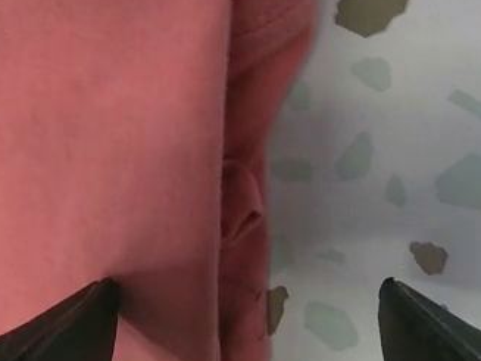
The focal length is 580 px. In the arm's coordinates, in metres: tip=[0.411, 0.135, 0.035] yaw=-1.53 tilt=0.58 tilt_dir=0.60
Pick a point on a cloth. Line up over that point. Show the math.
Cloth: at (36, 62)
Where the gripper would land: (265, 268)
Error right in the picture ≈ -0.058 m
Error up in the picture ≈ 0.056 m
Picture right, in the arm's axes = (cos(yaw), sin(yaw)) = (cos(-1.53), sin(-1.53)) = (0.041, -0.999)
Picture up, in the arm's axes = (-sin(yaw), cos(yaw)) = (0.999, 0.041)
Move = error right × picture right + error up × picture up = -0.058 × (0.041, -0.999) + 0.056 × (0.999, 0.041) = (0.054, 0.060) m
Goal = tip + move = (0.411, 0.135) + (0.054, 0.060) = (0.465, 0.195) m
Distance to move = √(0.054² + 0.060²) = 0.081 m
Lined up before moving (within 0.02 m)? 0.081 ≥ 0.02, so no
